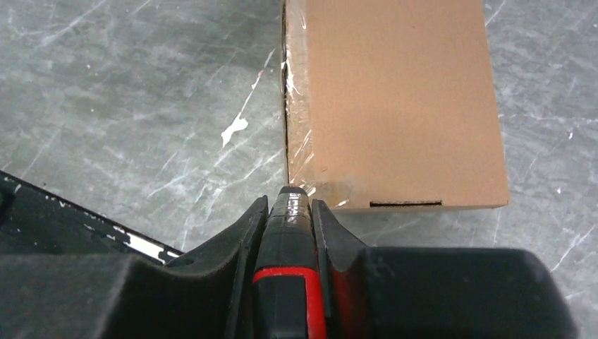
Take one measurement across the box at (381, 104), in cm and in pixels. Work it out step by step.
Actual size ≈ 18.3 cm
Endpoints: (284, 105), (496, 103)
Apparent size = sqrt((496 - 284)^2 + (105 - 103)^2) = 212 px
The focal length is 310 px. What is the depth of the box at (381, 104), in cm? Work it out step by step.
Depth = focal length * actual size / apparent size = 310 * 18.3 / 212 = 26.8 cm
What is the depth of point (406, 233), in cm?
29.8
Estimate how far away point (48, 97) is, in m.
0.28
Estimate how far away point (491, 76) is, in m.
0.27
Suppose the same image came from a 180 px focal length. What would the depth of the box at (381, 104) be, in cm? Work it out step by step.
Depth = focal length * actual size / apparent size = 180 * 18.3 / 212 = 15.5 cm
